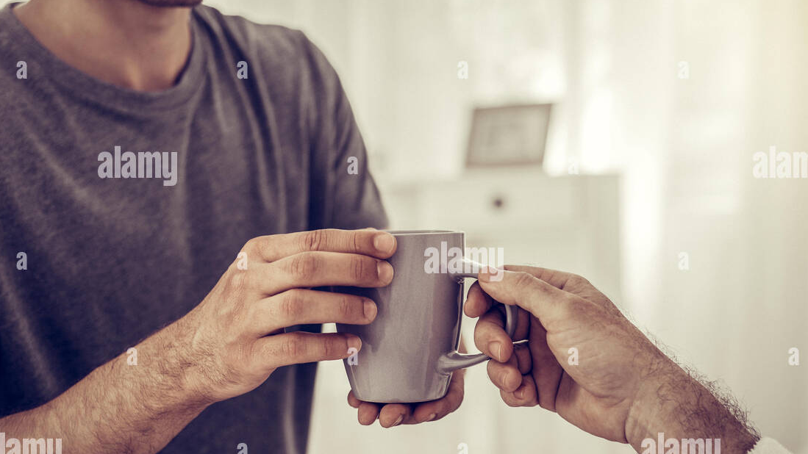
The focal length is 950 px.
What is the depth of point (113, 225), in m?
0.71
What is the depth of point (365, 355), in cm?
57.8
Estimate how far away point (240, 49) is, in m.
0.81
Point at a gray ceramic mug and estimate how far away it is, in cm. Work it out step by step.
Position in the image: (415, 322)
Opposite edges: (384, 402), (450, 232)
Apparent size = sqrt((450 - 384)^2 + (402 - 232)^2) = 182 px
Actual size: about 11.0 cm
Distance from the camera = focal length * actual size / apparent size = 950 * 11.0 / 182 = 57.4 cm
